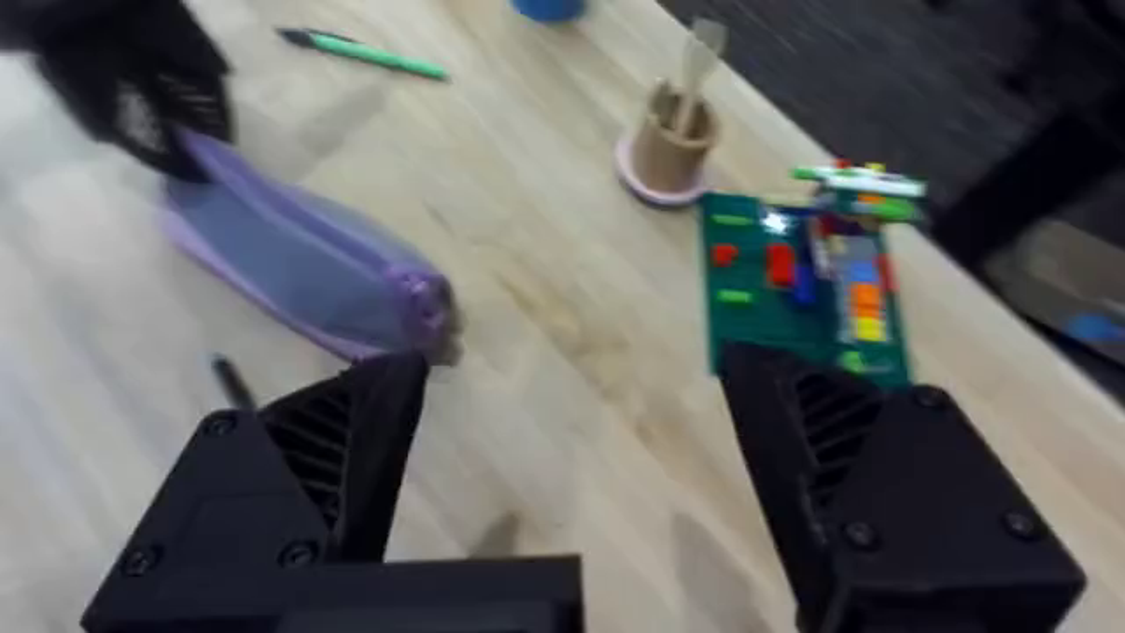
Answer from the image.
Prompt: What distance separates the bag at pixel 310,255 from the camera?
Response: Estimated at 15.0 inches.

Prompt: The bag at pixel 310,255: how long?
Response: Probably 8.7 inches.

